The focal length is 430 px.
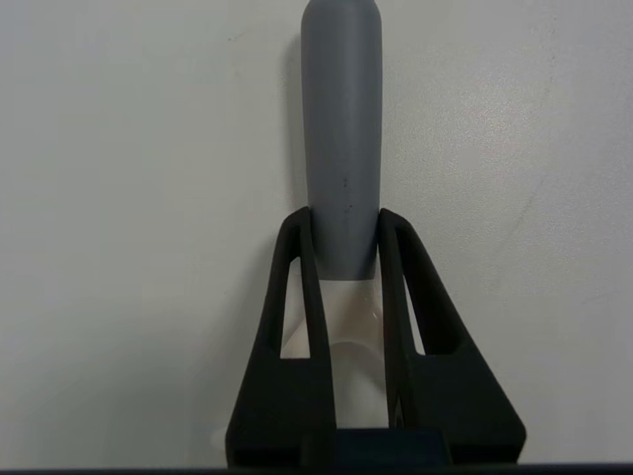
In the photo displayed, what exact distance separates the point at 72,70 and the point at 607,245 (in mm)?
190

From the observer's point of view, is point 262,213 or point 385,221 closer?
point 385,221

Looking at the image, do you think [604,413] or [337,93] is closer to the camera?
[337,93]

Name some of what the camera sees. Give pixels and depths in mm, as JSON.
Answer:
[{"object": "grey handle", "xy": [341, 132], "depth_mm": 116}]

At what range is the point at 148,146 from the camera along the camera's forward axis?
0.473 ft

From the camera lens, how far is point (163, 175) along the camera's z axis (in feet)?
0.471

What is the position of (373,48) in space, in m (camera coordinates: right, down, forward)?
(0.015, -0.051, 0.115)

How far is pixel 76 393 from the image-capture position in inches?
5.48

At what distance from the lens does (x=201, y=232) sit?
142mm

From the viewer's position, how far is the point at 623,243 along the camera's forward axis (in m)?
0.139

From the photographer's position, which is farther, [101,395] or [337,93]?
[101,395]

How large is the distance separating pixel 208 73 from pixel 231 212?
0.158 feet

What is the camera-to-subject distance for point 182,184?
0.143m

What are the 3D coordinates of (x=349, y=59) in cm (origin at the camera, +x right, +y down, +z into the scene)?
(0.9, -4.7, 11.2)

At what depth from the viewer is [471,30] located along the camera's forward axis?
0.145 metres

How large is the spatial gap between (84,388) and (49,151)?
81 millimetres

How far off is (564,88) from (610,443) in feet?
0.385

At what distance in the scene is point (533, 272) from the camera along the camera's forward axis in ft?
0.456
